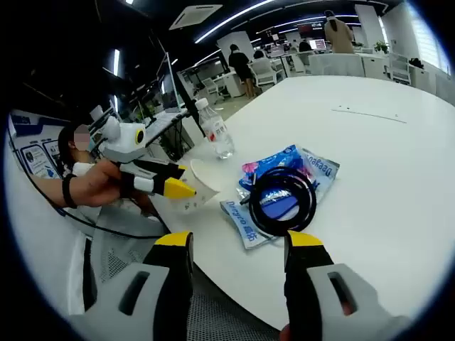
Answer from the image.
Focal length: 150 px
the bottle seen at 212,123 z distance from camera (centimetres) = 36
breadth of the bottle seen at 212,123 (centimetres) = 6
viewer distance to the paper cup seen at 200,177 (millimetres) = 223
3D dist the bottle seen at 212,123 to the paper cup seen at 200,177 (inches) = 7
